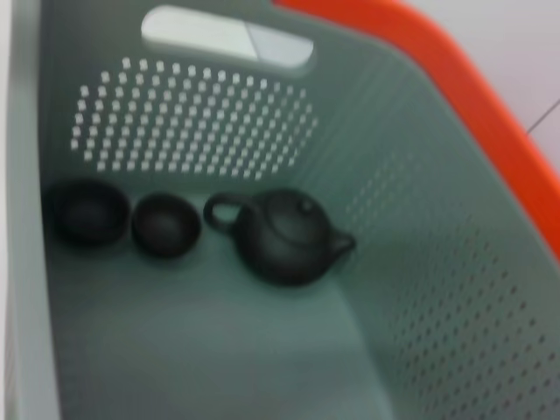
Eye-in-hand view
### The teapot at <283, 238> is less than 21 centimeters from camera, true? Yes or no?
No

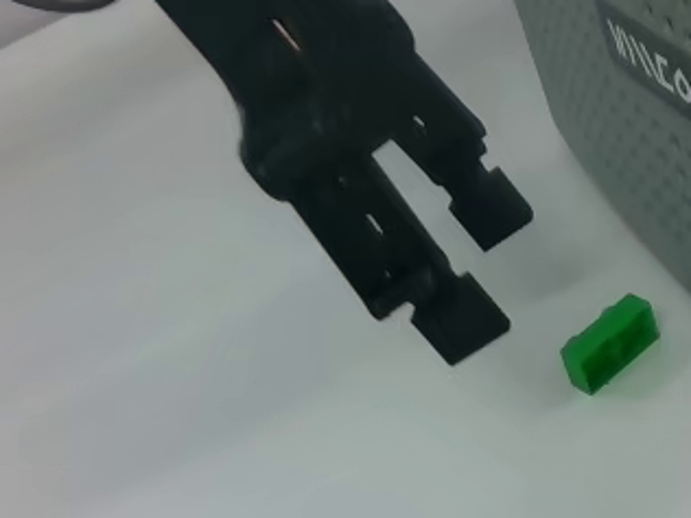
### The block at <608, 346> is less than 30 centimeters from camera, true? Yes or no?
No

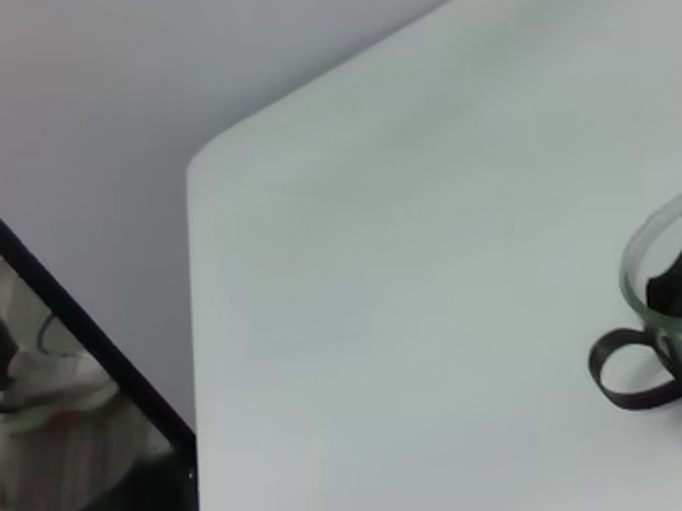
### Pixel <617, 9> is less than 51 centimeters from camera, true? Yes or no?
No

